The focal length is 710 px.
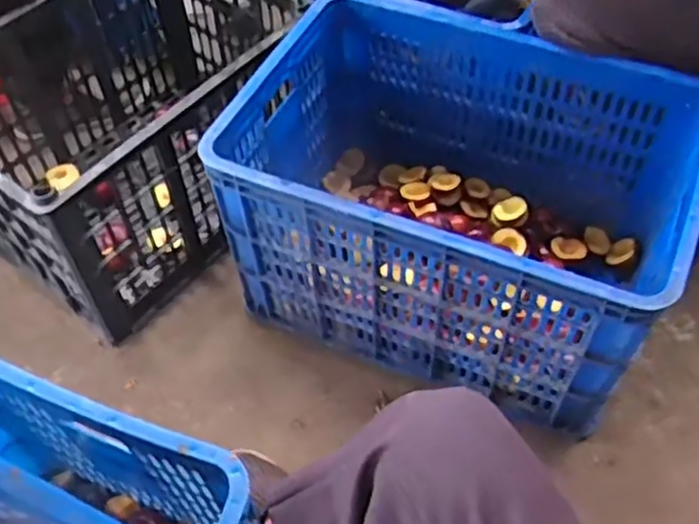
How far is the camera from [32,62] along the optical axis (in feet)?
3.572

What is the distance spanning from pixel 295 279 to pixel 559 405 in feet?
1.224

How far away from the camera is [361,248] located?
826 millimetres

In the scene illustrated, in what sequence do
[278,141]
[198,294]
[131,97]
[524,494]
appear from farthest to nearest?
[131,97] > [198,294] > [278,141] > [524,494]

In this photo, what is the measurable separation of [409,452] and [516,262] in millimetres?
323

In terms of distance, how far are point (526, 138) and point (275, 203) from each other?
16.44 inches

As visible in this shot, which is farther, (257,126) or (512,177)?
(512,177)

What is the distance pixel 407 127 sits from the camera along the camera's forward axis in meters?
1.136

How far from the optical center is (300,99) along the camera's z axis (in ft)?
3.370

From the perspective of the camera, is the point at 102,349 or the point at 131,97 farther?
the point at 131,97

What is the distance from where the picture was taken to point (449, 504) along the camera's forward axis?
426 millimetres

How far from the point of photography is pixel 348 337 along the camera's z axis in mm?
993

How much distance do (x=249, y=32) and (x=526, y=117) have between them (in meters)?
0.462

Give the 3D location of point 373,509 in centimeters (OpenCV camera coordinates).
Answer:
(1.6, 17.0, 47.6)

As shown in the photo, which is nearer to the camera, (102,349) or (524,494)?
(524,494)

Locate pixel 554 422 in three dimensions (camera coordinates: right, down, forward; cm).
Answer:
(27.4, 21.6, 93.8)

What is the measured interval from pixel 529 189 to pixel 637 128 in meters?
0.196

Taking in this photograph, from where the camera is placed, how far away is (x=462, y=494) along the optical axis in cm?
42.3

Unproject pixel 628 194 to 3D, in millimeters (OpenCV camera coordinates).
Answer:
(398, -94, 1027)

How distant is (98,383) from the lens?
1033 mm

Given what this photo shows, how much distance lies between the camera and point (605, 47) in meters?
0.898

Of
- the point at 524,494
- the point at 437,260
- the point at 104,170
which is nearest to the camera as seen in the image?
the point at 524,494

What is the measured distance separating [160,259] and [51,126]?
0.313 metres
